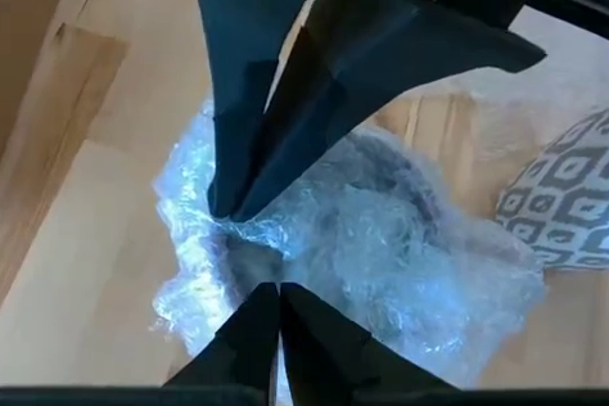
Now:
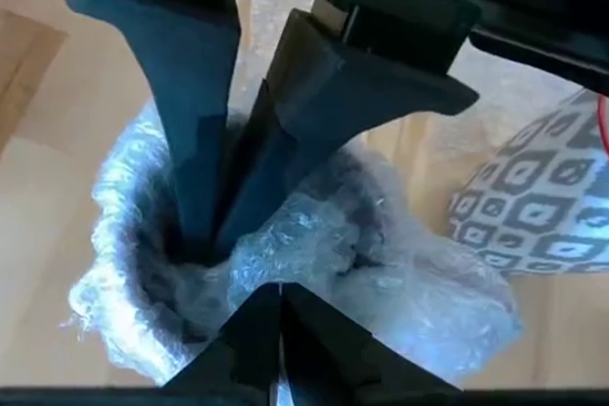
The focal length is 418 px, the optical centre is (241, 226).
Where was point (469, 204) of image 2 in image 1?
[516, 202]
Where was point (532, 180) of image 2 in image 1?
[583, 175]
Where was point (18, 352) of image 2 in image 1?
[94, 336]
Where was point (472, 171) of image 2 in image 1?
[519, 169]
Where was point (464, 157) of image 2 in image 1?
[510, 155]
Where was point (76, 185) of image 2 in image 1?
[142, 184]
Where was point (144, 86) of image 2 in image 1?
[201, 92]
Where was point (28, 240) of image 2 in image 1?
[101, 235]
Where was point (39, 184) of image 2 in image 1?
[108, 183]
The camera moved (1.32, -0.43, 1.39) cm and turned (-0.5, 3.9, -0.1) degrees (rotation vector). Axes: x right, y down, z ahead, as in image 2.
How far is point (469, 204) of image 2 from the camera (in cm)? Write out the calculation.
In image 1: (516, 202)
Lens distortion: small
Corrected for the turn = (516, 202) rotated by (0.5, -3.9, 0.1) degrees = (477, 200)
Parallax in x = 477 − 469 = 8 px, too small to triangulate
Depth by eye ≈ 22.2 cm
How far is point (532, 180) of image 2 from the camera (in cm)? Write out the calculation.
In image 1: (583, 175)
Lens distortion: small
Corrected for the turn = (583, 175) rotated by (0.5, -3.9, 0.1) degrees = (538, 175)
Parallax in x = 538 − 532 = 6 px, too small to triangulate
Depth by eye ≈ 18.3 cm
